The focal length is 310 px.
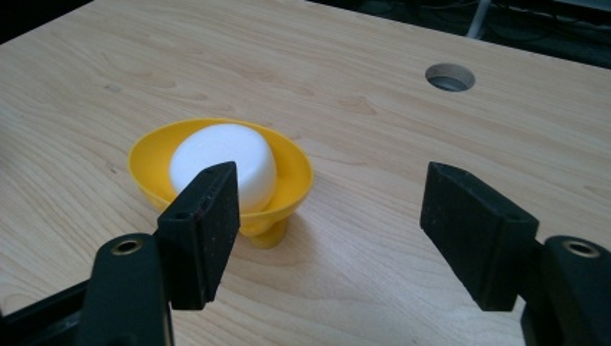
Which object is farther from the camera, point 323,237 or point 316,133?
point 316,133

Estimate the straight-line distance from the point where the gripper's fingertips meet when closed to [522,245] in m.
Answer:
0.059

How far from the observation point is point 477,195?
0.079m

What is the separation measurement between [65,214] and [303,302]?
0.673ft

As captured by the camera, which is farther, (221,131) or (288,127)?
(288,127)

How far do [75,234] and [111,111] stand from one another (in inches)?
5.68

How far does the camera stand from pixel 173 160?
0.194 metres

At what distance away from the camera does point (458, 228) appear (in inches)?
3.36

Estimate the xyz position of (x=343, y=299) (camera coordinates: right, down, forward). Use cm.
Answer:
(2.5, 8.0, 19.8)

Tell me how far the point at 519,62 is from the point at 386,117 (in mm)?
175

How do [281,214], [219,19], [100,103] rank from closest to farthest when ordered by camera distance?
[281,214] < [100,103] < [219,19]

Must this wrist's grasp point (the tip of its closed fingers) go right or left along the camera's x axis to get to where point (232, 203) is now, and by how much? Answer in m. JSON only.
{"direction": "left", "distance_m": 0.031}

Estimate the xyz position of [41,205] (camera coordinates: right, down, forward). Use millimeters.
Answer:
(-219, 27, 258)

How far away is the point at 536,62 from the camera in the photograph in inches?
13.26

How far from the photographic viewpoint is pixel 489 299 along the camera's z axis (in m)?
0.075

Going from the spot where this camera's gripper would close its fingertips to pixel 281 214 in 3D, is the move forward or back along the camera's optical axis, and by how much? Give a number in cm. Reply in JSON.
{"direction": "forward", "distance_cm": 7.0}

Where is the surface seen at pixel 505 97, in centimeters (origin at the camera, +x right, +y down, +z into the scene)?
(19.7, -7.4, 30.6)

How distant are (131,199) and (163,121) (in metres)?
0.092

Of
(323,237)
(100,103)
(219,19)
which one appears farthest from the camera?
(219,19)

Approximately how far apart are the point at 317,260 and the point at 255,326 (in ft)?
0.187

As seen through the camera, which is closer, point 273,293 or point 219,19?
point 273,293

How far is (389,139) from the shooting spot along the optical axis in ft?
0.918

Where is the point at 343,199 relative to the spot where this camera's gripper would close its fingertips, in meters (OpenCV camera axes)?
(0.021, 0.014, 0.131)

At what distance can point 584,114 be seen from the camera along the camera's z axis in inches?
11.25

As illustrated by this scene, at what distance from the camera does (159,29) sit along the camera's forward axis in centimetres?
42.8

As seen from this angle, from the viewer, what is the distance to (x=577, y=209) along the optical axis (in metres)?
0.227

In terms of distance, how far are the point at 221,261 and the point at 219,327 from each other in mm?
133
